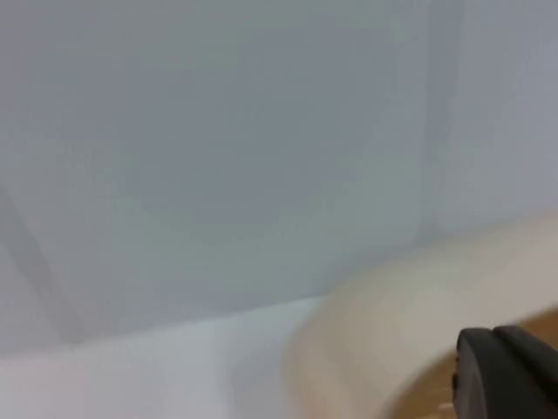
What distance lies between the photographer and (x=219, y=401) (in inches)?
20.31

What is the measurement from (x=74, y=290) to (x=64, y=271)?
29 mm

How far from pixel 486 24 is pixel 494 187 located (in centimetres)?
19.3

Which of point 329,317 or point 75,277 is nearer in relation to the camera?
point 329,317

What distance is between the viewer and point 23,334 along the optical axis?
1.819 ft

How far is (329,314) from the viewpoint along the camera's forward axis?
364 millimetres

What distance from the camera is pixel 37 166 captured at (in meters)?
0.412

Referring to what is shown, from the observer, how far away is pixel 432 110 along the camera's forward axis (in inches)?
19.05

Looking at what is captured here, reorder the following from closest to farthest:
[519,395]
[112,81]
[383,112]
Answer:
[519,395]
[112,81]
[383,112]

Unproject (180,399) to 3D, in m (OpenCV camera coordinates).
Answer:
(-0.099, 0.174, 0.520)

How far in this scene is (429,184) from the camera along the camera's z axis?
1.789 feet

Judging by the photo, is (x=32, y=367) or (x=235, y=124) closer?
(x=235, y=124)

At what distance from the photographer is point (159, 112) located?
40.9cm

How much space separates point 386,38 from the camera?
427 mm

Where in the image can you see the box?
[409, 314]

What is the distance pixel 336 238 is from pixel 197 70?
250mm

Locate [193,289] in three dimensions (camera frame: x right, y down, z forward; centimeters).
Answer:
(-9.4, 7.5, 56.8)

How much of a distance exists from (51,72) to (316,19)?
0.192 metres
